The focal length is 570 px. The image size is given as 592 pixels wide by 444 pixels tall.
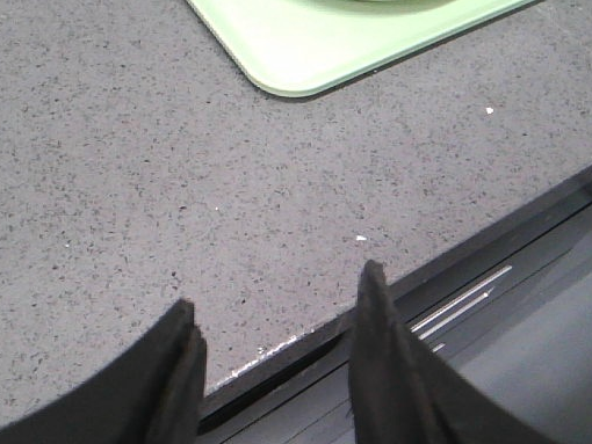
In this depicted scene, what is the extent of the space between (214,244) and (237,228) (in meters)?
0.016

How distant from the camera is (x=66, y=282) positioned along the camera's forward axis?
0.292 m

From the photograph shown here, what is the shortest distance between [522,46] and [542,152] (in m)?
0.098

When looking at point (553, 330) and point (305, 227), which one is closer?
point (305, 227)

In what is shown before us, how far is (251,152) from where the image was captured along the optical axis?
34.5cm

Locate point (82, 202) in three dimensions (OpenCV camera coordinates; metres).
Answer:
(-0.119, -0.011, 0.318)

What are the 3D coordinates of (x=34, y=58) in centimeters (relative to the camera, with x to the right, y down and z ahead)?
(-17.1, -10.7, 37.2)

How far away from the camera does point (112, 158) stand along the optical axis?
1.098ft

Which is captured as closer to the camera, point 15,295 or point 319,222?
point 15,295

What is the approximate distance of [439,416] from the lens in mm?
78

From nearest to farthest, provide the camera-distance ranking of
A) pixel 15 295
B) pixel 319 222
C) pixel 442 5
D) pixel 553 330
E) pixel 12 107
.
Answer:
pixel 15 295 < pixel 319 222 < pixel 12 107 < pixel 442 5 < pixel 553 330

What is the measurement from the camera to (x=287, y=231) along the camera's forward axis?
1.044 feet

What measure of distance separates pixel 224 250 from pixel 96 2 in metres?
0.222

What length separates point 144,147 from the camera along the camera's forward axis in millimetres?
341

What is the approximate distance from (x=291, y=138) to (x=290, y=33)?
0.305 ft

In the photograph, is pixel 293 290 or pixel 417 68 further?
pixel 417 68

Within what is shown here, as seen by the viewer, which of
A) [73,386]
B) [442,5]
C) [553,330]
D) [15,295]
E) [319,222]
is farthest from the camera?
[553,330]

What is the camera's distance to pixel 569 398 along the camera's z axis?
109.1cm

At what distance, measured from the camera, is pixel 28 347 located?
273 mm

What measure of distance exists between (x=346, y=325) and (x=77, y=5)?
292mm

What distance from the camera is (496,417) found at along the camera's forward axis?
0.077 m

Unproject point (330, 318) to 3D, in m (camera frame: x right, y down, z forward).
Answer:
(0.018, 0.049, 0.293)

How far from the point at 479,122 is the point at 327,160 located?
10.7 cm
